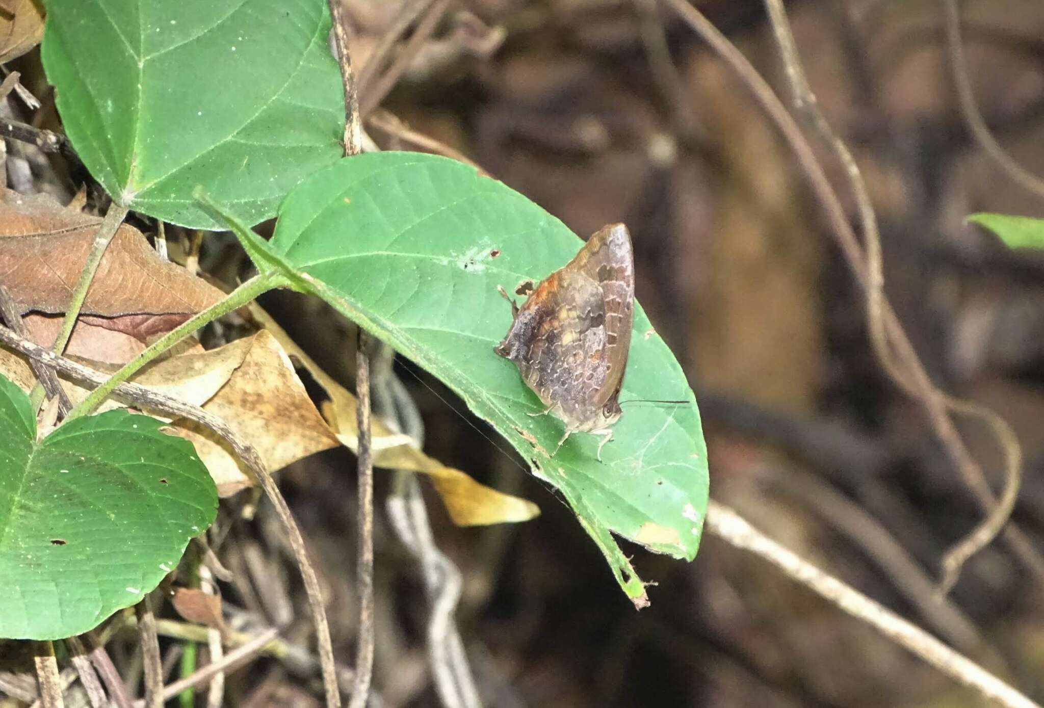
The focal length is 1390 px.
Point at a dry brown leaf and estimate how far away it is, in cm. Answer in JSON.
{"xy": [404, 450], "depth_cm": 22.4}
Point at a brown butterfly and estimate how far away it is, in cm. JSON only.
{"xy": [577, 334], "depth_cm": 21.8}
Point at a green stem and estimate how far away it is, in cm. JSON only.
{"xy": [83, 283], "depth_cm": 18.7}
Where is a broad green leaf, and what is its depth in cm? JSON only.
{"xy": [458, 318], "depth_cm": 19.0}
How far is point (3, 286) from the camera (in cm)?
19.0
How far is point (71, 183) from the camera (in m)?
0.210
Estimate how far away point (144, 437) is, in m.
0.181
